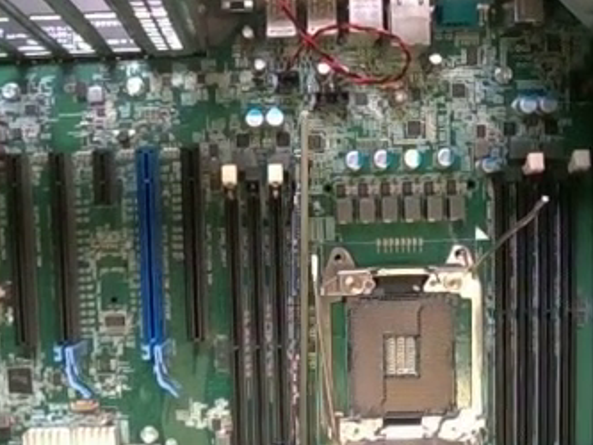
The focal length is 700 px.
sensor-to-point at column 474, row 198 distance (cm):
33.5
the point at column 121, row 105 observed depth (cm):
32.8
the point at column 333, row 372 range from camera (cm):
33.0
